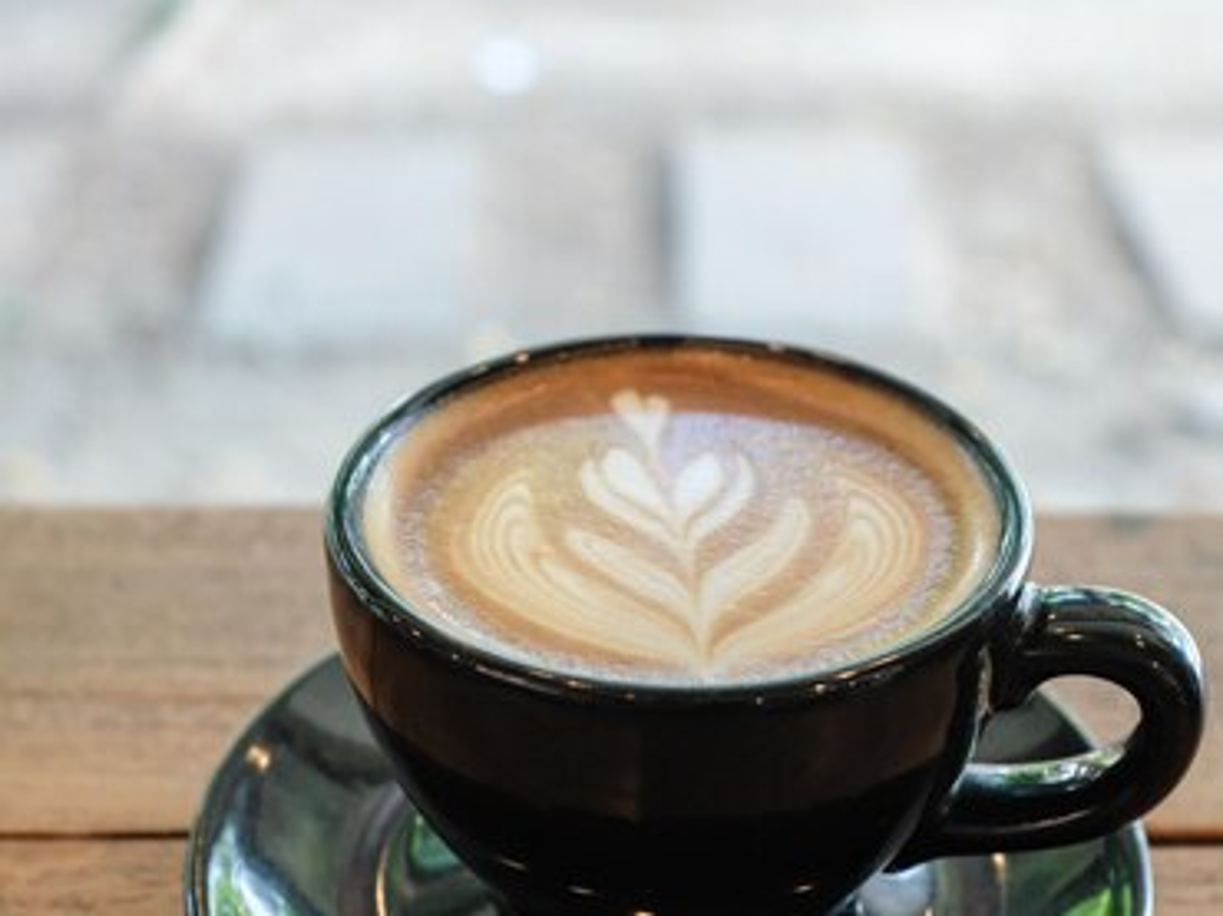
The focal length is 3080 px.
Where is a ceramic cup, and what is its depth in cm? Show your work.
Location: (748, 755)
Edge pixels: (378, 735), (1198, 729)
Size in pixels = √((1198 - 378)² + (735 - 729)²) = 820 px
Physical size ≈ 11.7 cm
Distance = focal length · physical size / size in pixels = 3080 · 11.7 / 820 = 43.9 cm
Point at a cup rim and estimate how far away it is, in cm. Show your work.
Location: (636, 689)
Edge pixels: (325, 524), (1026, 543)
Size in pixels = √((1026 - 325)² + (543 - 524)²) = 701 px
Physical size ≈ 10.1 cm
Distance = focal length · physical size / size in pixels = 3080 · 10.1 / 701 = 44.4 cm
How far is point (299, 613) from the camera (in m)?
0.584
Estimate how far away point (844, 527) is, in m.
0.485
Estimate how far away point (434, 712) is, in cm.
43.6
